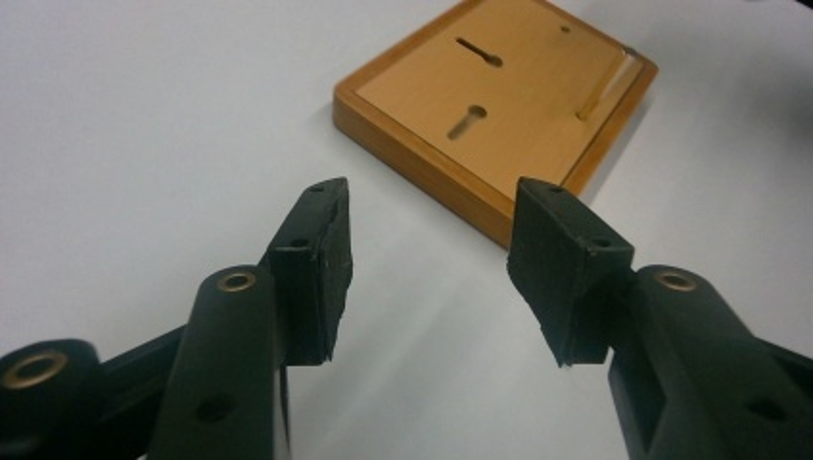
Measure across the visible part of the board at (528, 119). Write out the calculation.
Physical span ≈ 13.4 cm
Opposite edges: (411, 36), (606, 175)
Apparent span = √((606 - 411)² + (175 - 36)²) = 239 px
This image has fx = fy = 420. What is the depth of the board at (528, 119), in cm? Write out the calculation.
Depth = focal length · physical span / apparent span = 420 · 13.4 / 239 = 23.5 cm
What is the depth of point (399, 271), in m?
0.18
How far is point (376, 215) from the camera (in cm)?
19.0
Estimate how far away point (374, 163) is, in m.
0.21
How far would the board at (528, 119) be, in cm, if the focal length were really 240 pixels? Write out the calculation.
Depth = focal length · physical span / apparent span = 240 · 13.4 / 239 = 13.5 cm
